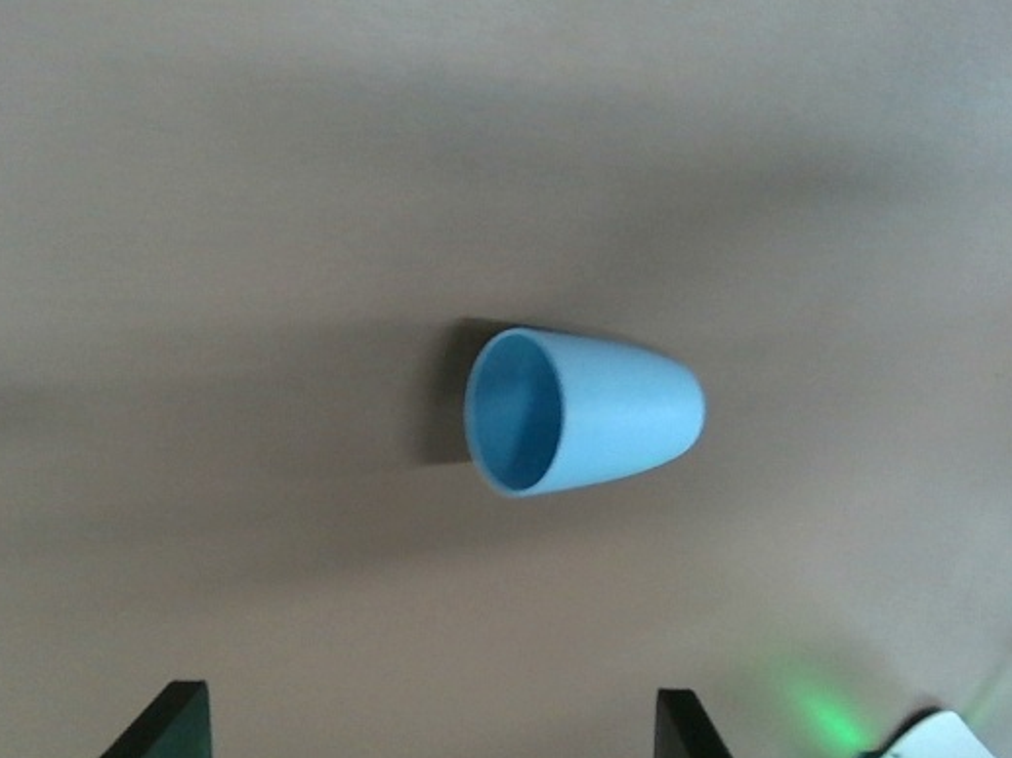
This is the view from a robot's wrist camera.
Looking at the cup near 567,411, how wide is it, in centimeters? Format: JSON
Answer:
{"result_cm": 6.9}
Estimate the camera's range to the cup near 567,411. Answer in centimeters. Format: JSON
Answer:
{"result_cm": 32.3}
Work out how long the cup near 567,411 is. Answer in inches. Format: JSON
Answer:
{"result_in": 4.8}
